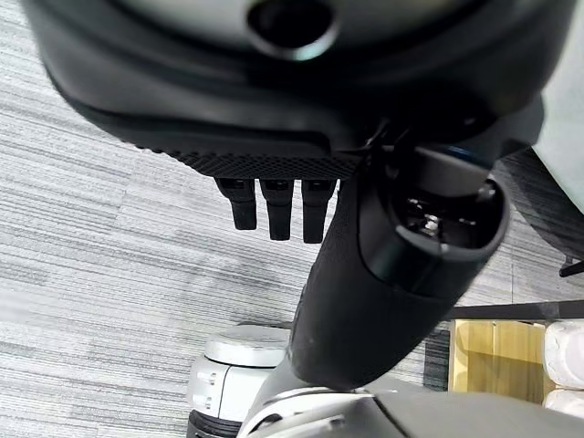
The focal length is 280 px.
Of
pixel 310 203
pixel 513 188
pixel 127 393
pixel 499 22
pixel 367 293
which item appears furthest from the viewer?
pixel 513 188

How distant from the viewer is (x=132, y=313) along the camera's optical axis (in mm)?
467

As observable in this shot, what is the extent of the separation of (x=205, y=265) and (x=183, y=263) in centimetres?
3.8

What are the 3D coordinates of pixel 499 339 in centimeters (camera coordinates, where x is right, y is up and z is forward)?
(33.7, -19.0, 48.0)

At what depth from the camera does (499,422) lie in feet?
0.245

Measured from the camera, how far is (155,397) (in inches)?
17.97

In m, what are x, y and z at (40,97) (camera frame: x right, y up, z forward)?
(-0.467, 0.235, 0.479)

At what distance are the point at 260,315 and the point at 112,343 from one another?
0.795 ft

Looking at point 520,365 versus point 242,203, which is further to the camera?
point 520,365

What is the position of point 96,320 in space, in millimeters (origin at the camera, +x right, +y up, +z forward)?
(-344, -149, 454)

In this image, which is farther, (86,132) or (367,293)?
(86,132)

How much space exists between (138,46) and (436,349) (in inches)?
27.50

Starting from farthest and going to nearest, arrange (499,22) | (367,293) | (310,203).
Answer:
1. (310,203)
2. (367,293)
3. (499,22)

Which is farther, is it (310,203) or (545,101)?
(545,101)

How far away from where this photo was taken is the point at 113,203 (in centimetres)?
48.4

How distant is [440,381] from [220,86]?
2.315 ft

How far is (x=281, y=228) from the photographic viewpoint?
0.171 meters

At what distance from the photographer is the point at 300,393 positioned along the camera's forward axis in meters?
0.120

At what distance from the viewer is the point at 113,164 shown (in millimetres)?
493

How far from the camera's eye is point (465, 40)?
0.042m

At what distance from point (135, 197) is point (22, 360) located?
12.01 inches

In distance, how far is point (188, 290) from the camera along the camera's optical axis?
0.492 metres

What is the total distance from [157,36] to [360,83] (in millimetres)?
33
